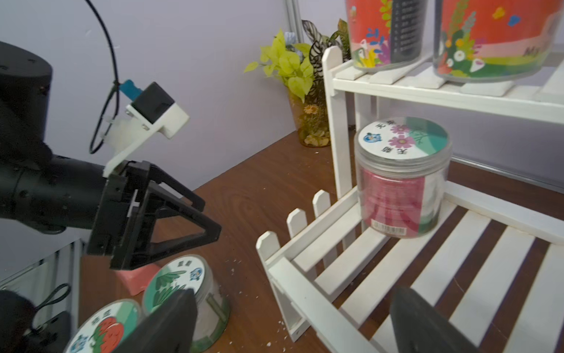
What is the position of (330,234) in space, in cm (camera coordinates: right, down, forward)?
(5.4, 5.9, 27.3)

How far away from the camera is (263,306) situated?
37.8 cm

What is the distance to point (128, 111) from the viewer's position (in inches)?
9.07

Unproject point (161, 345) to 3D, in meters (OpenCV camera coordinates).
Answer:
(-0.035, 0.046, 0.074)

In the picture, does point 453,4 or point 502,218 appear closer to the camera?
point 453,4

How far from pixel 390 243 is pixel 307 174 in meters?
0.371

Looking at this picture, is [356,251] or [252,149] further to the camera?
[252,149]

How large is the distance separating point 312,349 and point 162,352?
0.296 metres

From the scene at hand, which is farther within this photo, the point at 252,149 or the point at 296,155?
the point at 252,149

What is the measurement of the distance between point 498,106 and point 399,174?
8.9cm

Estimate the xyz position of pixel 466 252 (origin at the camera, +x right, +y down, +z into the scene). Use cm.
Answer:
(16.9, 6.5, 22.6)

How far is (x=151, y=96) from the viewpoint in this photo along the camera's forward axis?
0.236 metres

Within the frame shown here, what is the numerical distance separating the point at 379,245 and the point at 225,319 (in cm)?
24.6

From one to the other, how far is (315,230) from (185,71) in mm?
523

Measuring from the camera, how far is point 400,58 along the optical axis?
0.182 m

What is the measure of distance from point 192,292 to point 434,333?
0.082 meters

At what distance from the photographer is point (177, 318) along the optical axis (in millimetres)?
83

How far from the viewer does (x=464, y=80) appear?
14.0 centimetres

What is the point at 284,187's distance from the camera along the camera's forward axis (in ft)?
1.978

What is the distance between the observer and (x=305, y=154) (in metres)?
0.706

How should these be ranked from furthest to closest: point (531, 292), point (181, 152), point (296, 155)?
point (296, 155) → point (181, 152) → point (531, 292)

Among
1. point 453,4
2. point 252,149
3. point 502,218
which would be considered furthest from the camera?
point 252,149

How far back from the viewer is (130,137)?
0.235 metres
